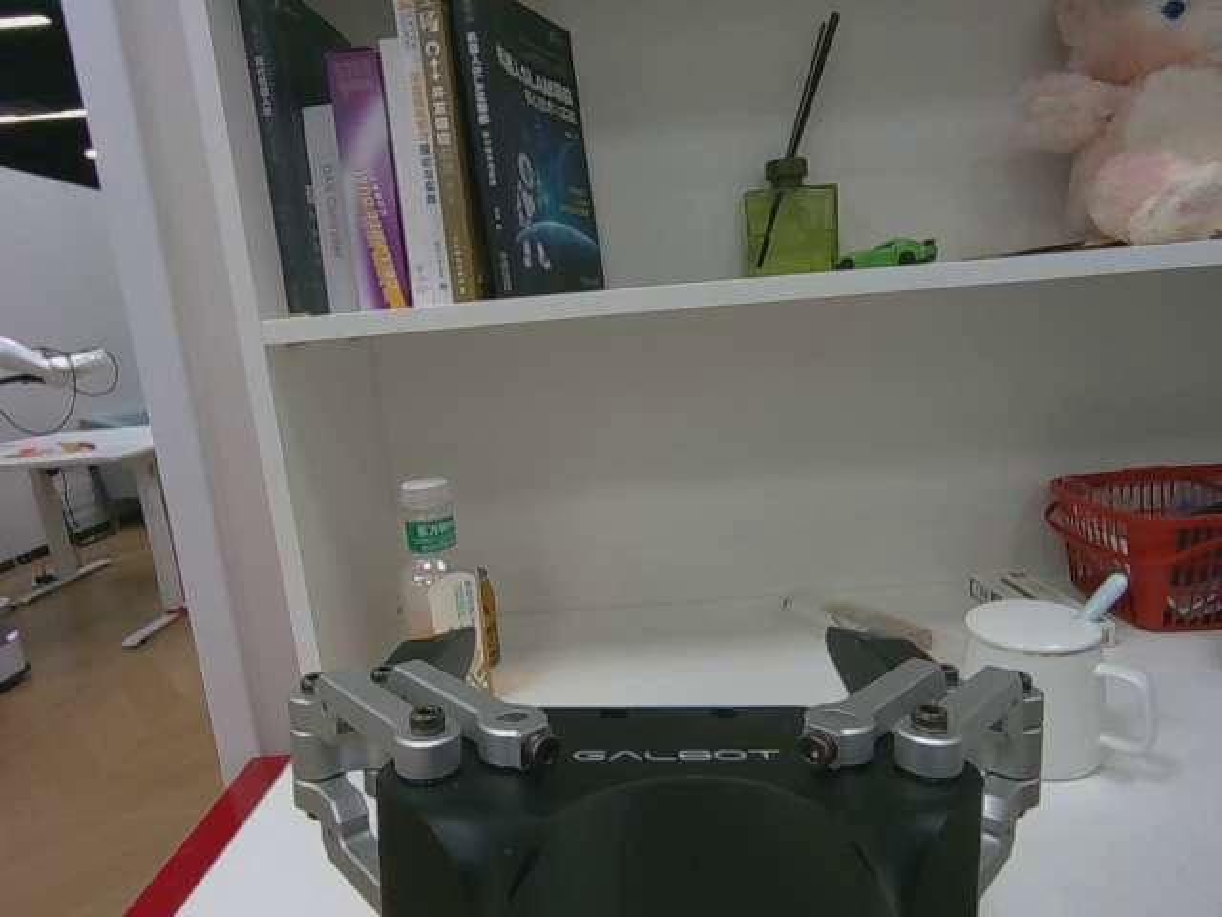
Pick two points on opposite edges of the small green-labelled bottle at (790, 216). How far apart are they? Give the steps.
True size: about 8.9 cm
Edges: (745, 216), (837, 216)
Size in pixels = 837 - 745 = 92 px
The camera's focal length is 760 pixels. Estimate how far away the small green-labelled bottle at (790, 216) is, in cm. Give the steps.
Distance = focal length * true size / size in pixels = 760 * 8.9 / 92 = 73.5 cm
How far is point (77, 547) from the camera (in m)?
4.40
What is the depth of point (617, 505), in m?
0.84
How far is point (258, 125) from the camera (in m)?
0.59
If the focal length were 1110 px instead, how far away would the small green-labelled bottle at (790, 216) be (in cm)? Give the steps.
Distance = focal length * true size / size in pixels = 1110 * 8.9 / 92 = 107.4 cm
